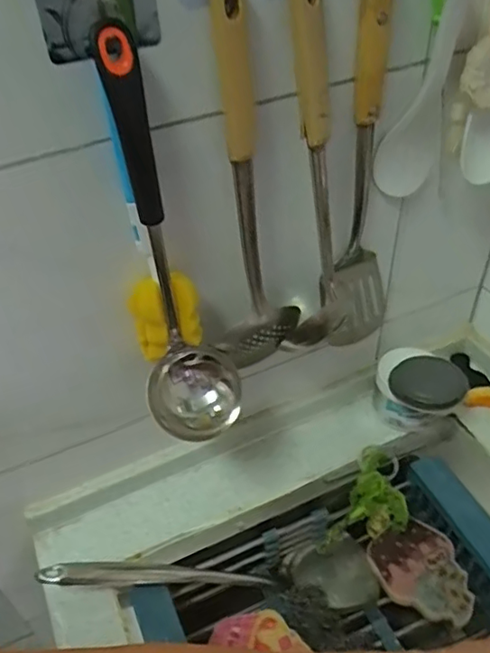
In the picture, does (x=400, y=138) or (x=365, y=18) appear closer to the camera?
(x=365, y=18)

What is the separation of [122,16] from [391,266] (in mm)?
393

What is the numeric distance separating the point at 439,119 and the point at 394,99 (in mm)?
46

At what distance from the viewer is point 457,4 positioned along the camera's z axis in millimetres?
442

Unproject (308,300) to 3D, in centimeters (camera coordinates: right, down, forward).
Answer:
(7.0, -2.9, 65.6)

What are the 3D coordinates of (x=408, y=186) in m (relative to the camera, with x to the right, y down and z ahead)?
(0.159, -0.136, 0.576)

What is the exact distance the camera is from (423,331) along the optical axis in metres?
0.764

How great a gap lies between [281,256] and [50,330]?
0.239m

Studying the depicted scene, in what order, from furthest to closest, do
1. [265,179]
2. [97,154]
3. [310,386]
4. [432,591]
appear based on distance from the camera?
[310,386] → [432,591] → [265,179] → [97,154]

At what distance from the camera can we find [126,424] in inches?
24.16

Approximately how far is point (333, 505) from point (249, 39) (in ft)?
1.611

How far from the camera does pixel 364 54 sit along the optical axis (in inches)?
17.72

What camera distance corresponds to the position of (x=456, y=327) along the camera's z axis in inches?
30.77

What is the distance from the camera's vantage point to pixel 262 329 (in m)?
0.543

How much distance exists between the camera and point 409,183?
1.888 ft

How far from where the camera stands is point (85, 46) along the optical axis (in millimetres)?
378

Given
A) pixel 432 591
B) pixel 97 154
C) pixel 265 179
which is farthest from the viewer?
pixel 432 591

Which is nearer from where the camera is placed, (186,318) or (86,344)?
(186,318)

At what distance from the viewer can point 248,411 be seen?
27.36 inches

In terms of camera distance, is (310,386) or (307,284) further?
(310,386)

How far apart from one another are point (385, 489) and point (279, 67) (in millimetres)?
437

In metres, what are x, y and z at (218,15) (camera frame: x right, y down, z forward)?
(-0.017, -0.202, 0.385)

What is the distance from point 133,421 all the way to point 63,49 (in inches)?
14.46
